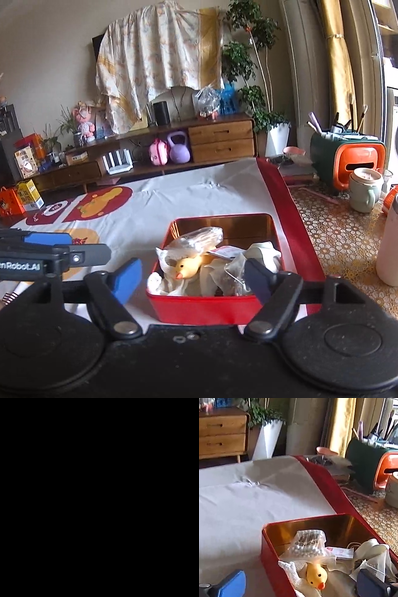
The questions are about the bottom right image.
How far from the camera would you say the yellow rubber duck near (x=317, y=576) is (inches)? about 11.1 in
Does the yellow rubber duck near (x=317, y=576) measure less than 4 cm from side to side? yes
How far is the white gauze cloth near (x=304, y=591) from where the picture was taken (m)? about 0.276 m
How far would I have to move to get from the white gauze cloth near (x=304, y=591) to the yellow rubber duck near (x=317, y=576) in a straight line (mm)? about 25 mm
